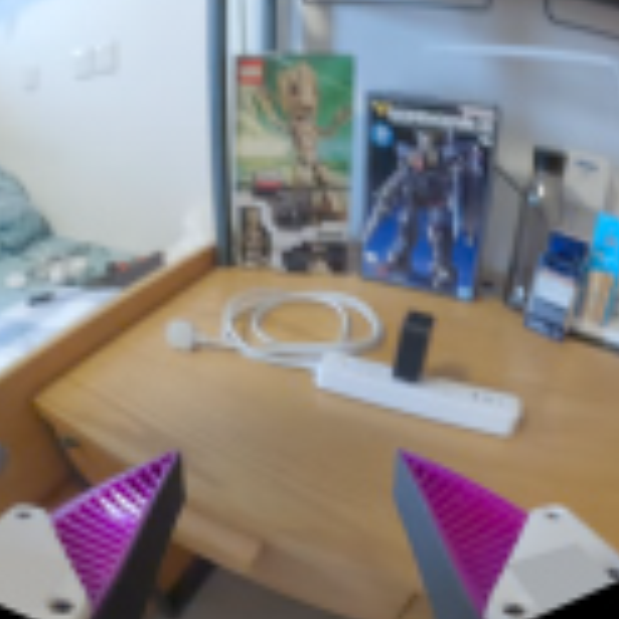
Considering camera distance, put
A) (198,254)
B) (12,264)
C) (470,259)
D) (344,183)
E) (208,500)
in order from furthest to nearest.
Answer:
(12,264) → (198,254) → (344,183) → (470,259) → (208,500)

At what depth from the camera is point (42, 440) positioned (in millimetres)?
481

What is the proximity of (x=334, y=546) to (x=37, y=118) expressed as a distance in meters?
1.44

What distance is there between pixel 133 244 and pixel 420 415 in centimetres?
99.3

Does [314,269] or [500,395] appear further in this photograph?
[314,269]

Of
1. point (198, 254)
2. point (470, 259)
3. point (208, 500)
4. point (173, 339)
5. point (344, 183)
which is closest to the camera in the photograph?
point (208, 500)

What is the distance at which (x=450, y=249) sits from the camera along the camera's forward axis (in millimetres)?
634

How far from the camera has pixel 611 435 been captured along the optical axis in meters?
0.40

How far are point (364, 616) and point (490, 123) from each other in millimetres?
609

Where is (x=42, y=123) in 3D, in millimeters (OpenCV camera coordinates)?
(-845, -586, 1120)

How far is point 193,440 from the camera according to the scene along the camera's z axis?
16.31 inches

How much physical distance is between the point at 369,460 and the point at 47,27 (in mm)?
1412

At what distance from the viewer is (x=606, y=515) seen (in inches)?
12.13

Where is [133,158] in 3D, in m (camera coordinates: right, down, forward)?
(-0.455, -0.390, 1.031)

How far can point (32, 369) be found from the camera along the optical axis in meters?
0.46

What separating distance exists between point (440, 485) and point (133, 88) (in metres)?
1.12

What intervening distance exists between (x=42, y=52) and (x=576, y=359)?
1538mm

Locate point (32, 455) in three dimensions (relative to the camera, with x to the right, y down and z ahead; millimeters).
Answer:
(-357, 198, 470)

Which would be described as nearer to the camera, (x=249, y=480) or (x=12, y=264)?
(x=249, y=480)

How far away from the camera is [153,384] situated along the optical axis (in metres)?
0.48

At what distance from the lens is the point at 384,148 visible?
597mm

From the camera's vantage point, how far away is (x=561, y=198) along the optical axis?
0.56 metres
